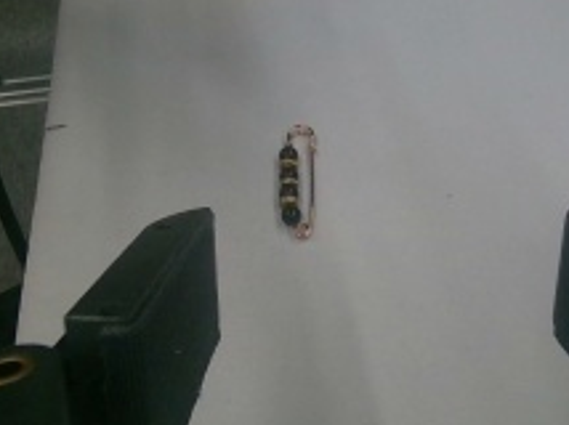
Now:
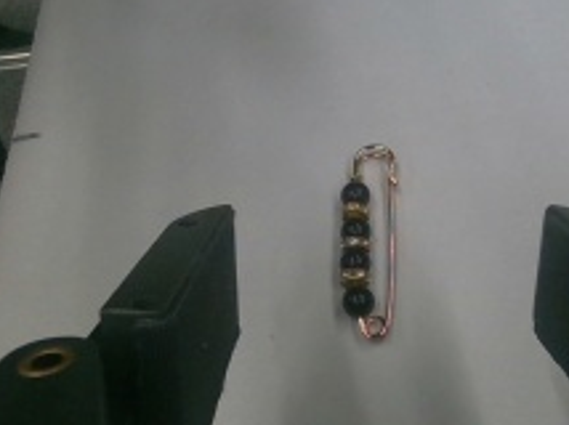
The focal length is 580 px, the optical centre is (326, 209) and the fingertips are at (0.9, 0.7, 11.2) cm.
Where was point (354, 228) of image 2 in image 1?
[288, 173]
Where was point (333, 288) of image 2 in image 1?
[274, 209]
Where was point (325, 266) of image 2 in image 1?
[269, 198]
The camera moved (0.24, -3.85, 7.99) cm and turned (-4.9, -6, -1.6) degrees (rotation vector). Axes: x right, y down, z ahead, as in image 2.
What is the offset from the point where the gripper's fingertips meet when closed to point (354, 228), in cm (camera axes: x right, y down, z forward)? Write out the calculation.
Same point in image 1: (288, 173)
Lens distortion: small
Without the rotation = (288, 173) rotated by (4.9, 6, 1.6) degrees = (350, 123)
Parallax in y = 123 - 228 = -105 px
Pixels from centre = 123 - 209 = -86 px
Depth = (focal length * move down - pixels from centre * move ahead) / parallax = (580 * (-3.85) - (-86) * 7.99) / (-105) = (-2233 - (-687.14)) / (-105) = -1545.86 / (-105) = 14.7 cm
Right of the camera = (x - centre x) * depth / focal length = (354 - 326) * 14.7 / 580 = 0.7 cm
Down from the camera = (y - centre y) * depth / focal length = (228 - 209) * 14.7 / 580 = 0.5 cm
From the fingertips = (right, down, depth) - fingertips = (0.7, 0.5, 14.7) - (0.9, 0.7, 11.2) = (-0.2, -0.2, 3.5) cm
If I closed now, would that point be between the fingertips? no
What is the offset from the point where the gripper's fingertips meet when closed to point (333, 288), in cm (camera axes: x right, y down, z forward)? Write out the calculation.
Same point in image 1: (274, 209)
Lens distortion: small
Without the rotation = (274, 209) rotated by (4.9, 6, 1.6) degrees = (336, 159)
Parallax in y = 159 - 288 = -129 px
Pixels from centre = 159 - 209 = -50 px
Depth = (focal length * move down - pixels from centre * move ahead) / parallax = (580 * (-3.85) - (-50) * 7.99) / (-129) = (-2233 - (-399.5)) / (-129) = -1833.5 / (-129) = 14.2 cm
Right of the camera = (x - centre x) * depth / focal length = (333 - 326) * 14.2 / 580 = 0.2 cm
Down from the camera = (y - centre y) * depth / focal length = (288 - 209) * 14.2 / 580 = 1.9 cm
From the fingertips = (right, down, depth) - fingertips = (0.2, 1.9, 14.2) - (0.9, 0.7, 11.2) = (-0.7, 1.2, 3.0) cm
If I closed now, would that point be between the fingertips? no
